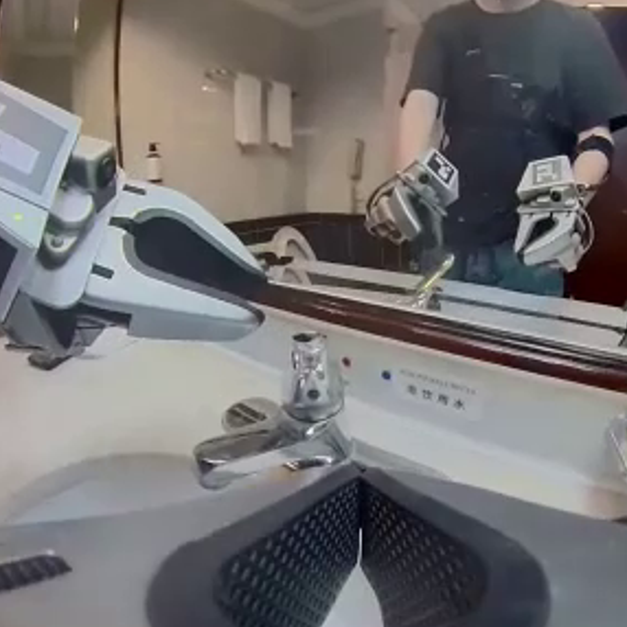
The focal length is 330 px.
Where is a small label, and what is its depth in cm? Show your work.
Position in the image: (437, 395)
Edges: (390, 384), (480, 403)
Span in the image = √((480 − 390)² + (403 − 384)²) = 92 px
Physical span ≈ 9.7 cm
Depth = focal length × physical span / span in the image = 330 × 9.7 / 92 = 34.8 cm
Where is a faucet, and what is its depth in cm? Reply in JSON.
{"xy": [297, 432], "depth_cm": 25.4}
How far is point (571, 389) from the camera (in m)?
0.254
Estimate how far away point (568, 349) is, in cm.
25.5
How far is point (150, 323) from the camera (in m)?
0.155
